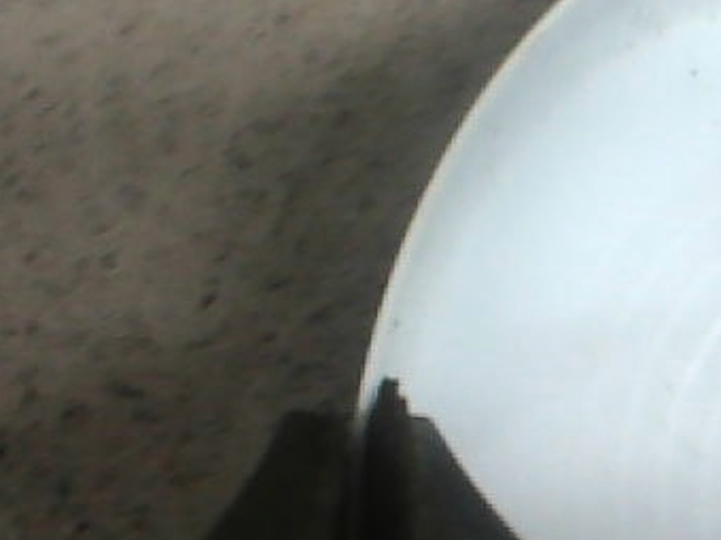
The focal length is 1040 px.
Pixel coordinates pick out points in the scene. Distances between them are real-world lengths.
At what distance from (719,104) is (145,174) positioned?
0.106m

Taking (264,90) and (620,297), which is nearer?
(620,297)

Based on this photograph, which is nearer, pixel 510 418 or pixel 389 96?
pixel 510 418

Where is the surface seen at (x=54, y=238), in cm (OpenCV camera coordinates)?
(-5.8, -0.6, 19.7)

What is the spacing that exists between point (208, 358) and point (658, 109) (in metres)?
0.094

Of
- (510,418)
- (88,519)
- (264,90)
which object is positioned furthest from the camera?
(264,90)

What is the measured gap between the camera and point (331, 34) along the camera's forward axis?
21.7cm

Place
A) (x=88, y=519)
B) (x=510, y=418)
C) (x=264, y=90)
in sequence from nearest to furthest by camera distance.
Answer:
(x=510, y=418), (x=88, y=519), (x=264, y=90)

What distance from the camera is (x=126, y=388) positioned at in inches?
7.66

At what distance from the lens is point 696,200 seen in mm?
174

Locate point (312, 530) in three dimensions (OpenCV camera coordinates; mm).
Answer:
(-4, 23, 93)

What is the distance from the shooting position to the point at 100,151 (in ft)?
0.661

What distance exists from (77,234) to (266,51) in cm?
5.3

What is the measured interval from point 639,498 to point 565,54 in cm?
7.2

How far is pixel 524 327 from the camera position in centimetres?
16.3

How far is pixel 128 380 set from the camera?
0.195m

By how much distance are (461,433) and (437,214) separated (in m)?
0.033

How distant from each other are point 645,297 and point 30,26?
0.127m

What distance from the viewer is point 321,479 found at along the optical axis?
0.104 metres

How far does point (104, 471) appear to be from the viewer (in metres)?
0.191

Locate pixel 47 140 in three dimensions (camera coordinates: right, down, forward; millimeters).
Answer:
(-60, -25, 200)

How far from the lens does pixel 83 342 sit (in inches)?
7.67

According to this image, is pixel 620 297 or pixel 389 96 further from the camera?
pixel 389 96
